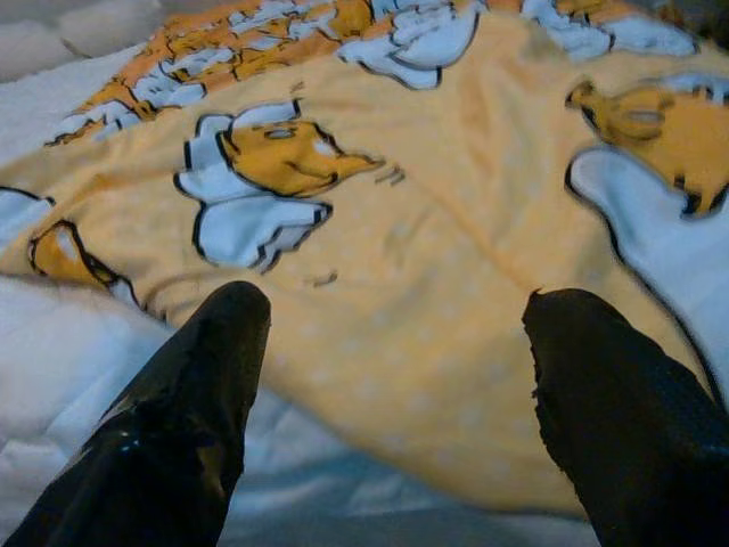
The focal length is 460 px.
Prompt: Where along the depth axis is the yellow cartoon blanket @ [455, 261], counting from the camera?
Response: approx. 31.2 centimetres

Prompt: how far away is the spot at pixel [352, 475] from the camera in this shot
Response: approx. 30.9 centimetres

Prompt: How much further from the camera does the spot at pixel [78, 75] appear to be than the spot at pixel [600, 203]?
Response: approx. 76.3 centimetres

